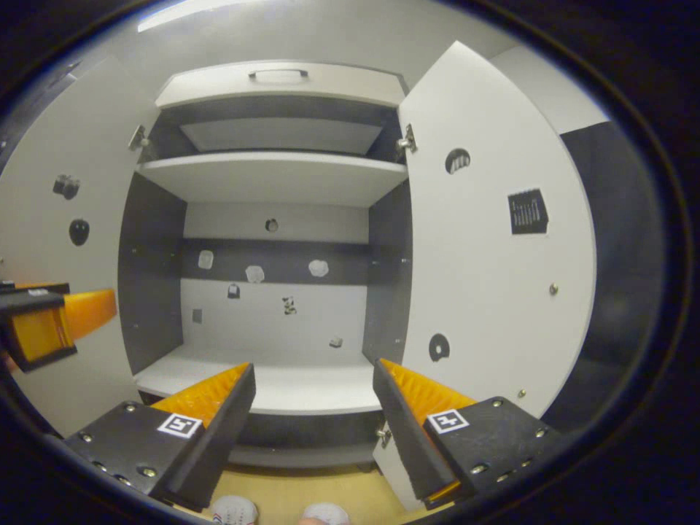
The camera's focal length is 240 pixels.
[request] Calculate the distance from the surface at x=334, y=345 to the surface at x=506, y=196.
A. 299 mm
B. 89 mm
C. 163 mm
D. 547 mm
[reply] D
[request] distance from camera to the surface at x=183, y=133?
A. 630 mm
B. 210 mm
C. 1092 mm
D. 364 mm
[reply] D
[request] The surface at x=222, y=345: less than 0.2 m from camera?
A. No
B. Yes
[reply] A
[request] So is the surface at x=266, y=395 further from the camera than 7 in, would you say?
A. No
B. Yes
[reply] B
